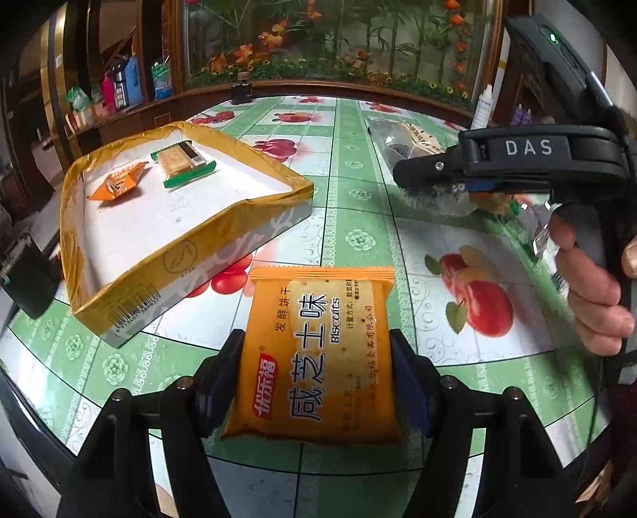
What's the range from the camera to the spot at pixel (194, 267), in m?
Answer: Somewhere near 0.133 m.
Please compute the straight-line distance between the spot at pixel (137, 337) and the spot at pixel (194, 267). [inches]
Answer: Best guess: 2.4 in.
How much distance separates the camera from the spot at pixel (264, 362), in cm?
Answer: 9.7 cm from the camera.
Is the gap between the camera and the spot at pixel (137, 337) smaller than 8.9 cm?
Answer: No
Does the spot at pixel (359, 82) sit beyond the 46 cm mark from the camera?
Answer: Yes
